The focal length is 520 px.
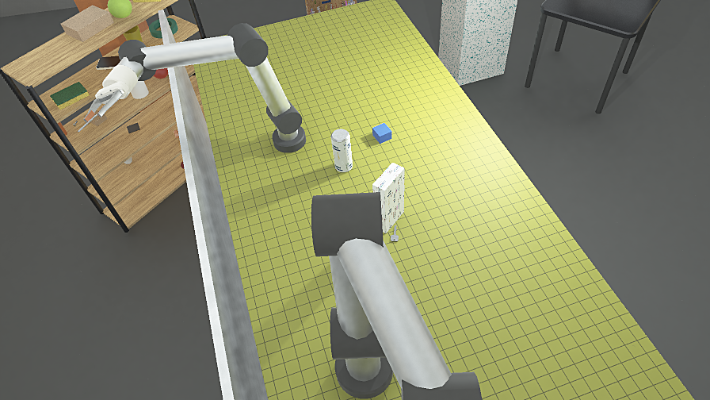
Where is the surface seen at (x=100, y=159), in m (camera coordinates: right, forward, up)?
(-1.056, 2.169, 0.169)

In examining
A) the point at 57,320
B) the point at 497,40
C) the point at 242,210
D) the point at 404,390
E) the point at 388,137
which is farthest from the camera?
the point at 497,40

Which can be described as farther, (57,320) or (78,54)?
(57,320)

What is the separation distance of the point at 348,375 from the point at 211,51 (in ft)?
2.841

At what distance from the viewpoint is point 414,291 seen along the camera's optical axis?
129.5 cm

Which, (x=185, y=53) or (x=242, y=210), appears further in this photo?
(x=242, y=210)

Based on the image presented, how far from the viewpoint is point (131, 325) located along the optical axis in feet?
6.690

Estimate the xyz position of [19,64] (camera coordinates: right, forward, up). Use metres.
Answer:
(-1.157, 1.804, 0.466)

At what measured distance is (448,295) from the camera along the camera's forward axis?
1.282 m

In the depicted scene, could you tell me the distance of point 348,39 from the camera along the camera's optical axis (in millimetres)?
1999

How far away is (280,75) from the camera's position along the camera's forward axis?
1882 millimetres

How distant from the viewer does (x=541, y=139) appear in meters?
2.533

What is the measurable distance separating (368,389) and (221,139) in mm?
950

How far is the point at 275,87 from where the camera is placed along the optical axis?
4.768ft

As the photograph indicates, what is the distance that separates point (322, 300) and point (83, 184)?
1486mm

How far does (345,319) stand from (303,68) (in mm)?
1189

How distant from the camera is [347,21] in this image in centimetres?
207.5
